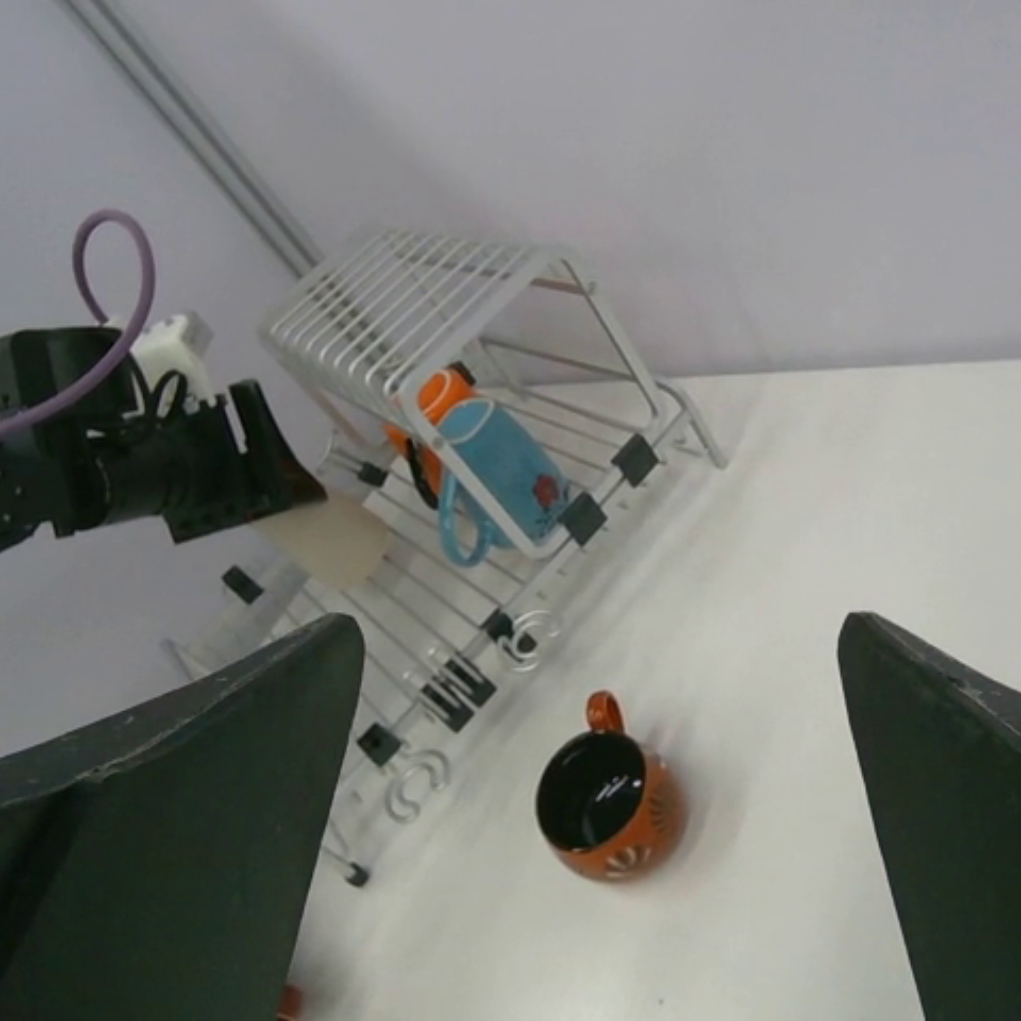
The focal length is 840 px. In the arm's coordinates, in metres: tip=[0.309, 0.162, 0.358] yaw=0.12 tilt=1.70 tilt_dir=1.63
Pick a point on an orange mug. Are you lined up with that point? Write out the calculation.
Orange mug: at (607, 802)
Spot straight below the gripper: below the picture
Gap right in the picture ≈ -0.152 m
Gap up in the picture ≈ 0.164 m
Picture right, in the arm's axes = (cos(yaw), sin(yaw)) = (cos(0.12), sin(0.12)) = (0.993, 0.120)
Picture up, in the arm's axes = (-sin(yaw), cos(yaw)) = (-0.120, 0.993)
Move = gap right * picture right + gap up * picture up = -0.152 * (0.993, 0.120) + 0.164 * (-0.120, 0.993) = (-0.171, 0.145) m
Goal = tip + move = (0.309, 0.162) + (-0.171, 0.145) = (0.138, 0.307) m
Distance to move = sqrt((-0.171)^2 + 0.145^2) = 0.224 m
Lined up (within 0.02 m)? 0.224 >= 0.02, so no
